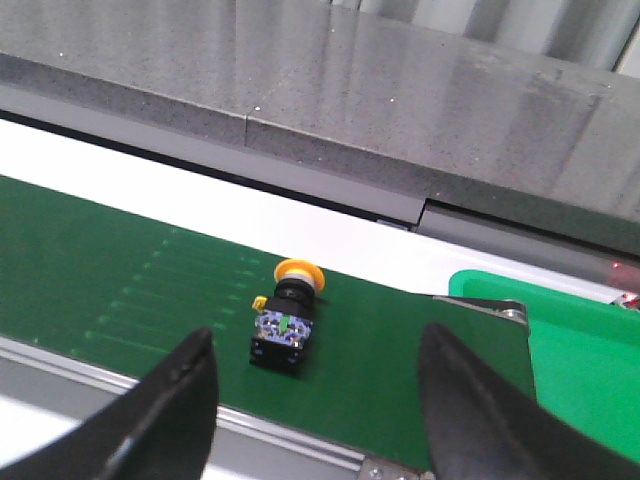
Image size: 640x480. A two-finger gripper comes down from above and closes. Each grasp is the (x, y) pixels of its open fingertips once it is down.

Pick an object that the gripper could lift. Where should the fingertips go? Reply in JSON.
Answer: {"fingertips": [[252, 304], [326, 323]]}

